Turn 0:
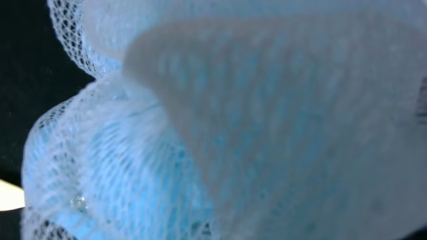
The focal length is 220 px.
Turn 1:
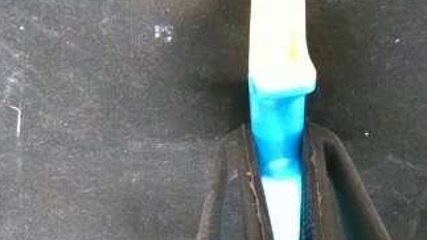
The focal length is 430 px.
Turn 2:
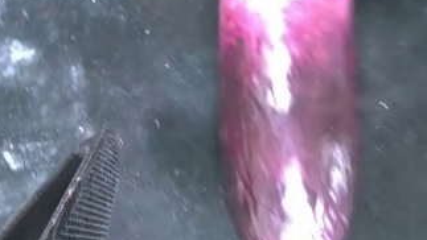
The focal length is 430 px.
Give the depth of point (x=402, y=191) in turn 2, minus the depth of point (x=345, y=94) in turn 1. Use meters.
0.060 m
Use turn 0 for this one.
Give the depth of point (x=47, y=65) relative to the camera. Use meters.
0.116 m
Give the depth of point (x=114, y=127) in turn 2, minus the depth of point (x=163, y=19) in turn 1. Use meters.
0.044 m
